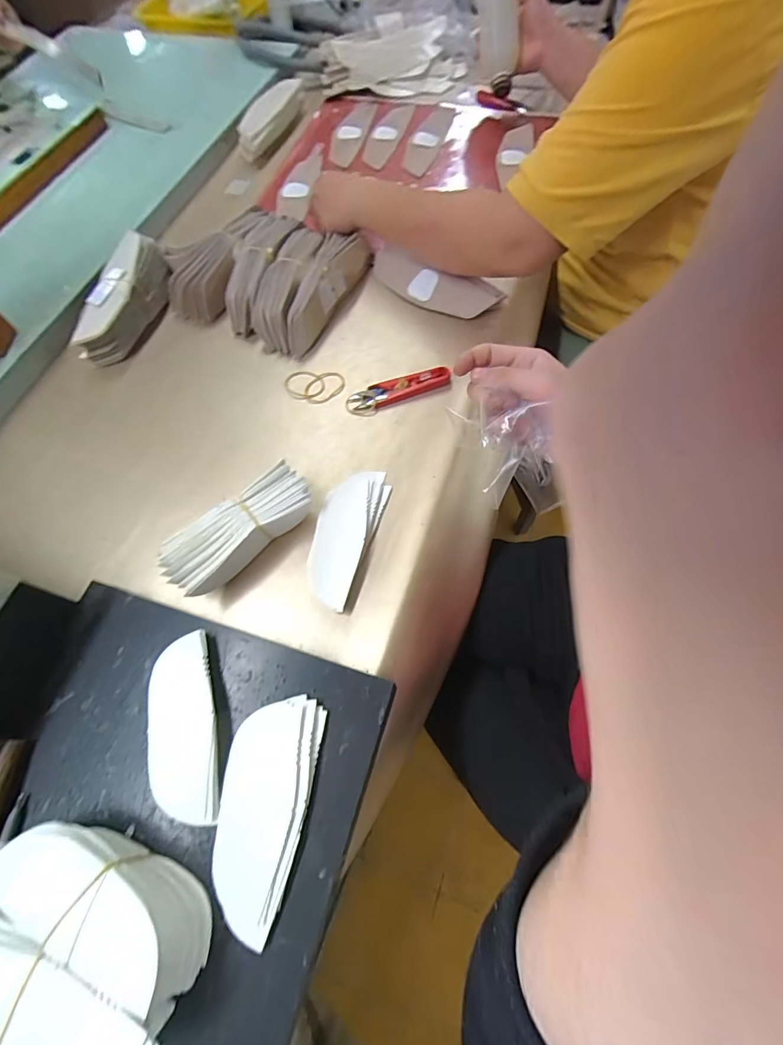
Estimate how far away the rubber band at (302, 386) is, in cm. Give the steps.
Endpoints: (284, 386), (325, 386)
Real size ≈ 4.9 cm
Apparent size = 325 - 284 = 41 px
Focal length ≈ 450 px
Depth = focal length * real size / apparent size = 450 * 4.9 / 41 = 53.8 cm
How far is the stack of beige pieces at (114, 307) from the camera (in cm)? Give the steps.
Endpoints: (157, 244), (92, 363)
Real size ≈ 17.1 cm
Apparent size = sqrt((157 - 92)^2 + (363 - 244)^2) = 136 px
Depth = focal length * real size / apparent size = 450 * 17.1 / 136 = 56.6 cm
